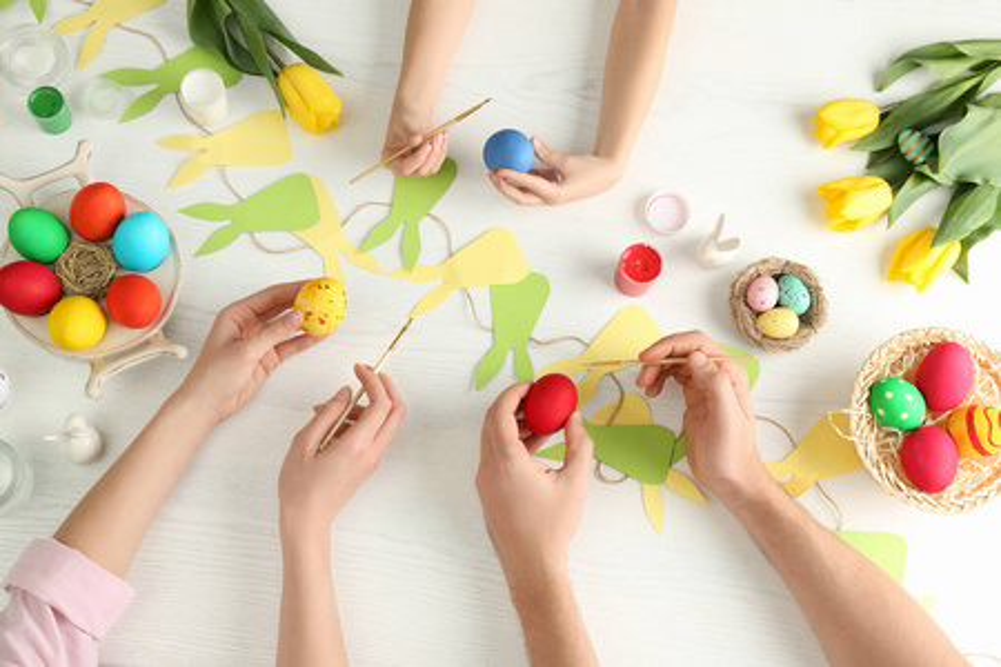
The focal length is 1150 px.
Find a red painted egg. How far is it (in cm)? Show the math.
Position in the image: (930, 459)
Opposite edges: (924, 427), (937, 492)
Span in pixels = √((937 - 924)² + (492 - 427)²) = 66 px
True span ≈ 5.5 cm
Depth = focal length × true span / span in pixels = 1150 × 5.5 / 66 = 95.8 cm
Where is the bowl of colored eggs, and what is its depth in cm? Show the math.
Position in the image: (777, 305)
Opposite edges: (730, 287), (826, 321)
Span in pixels = √((826 - 730)² + (321 - 287)²) = 102 px
True span ≈ 8.9 cm
Depth = focal length × true span / span in pixels = 1150 × 8.9 / 102 = 100.3 cm
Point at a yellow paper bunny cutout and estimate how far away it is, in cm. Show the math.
Position in the image: (470, 270)
Opposite edges: (392, 276), (519, 250)
Span in pixels = √((519 - 392)² + (276 - 250)²) = 130 px
True span ≈ 11.7 cm
Depth = focal length × true span / span in pixels = 1150 × 11.7 / 130 = 103.5 cm
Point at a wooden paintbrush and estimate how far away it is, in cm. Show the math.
Position in the image: (657, 363)
Opposite edges: (583, 365), (752, 356)
Span in pixels = √((752 - 583)² + (365 - 356)²) = 169 px
True span ≈ 14.7 cm
Depth = focal length × true span / span in pixels = 1150 × 14.7 / 169 = 100.0 cm
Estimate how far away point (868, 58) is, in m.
1.090
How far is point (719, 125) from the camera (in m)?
1.073
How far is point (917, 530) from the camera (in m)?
0.997
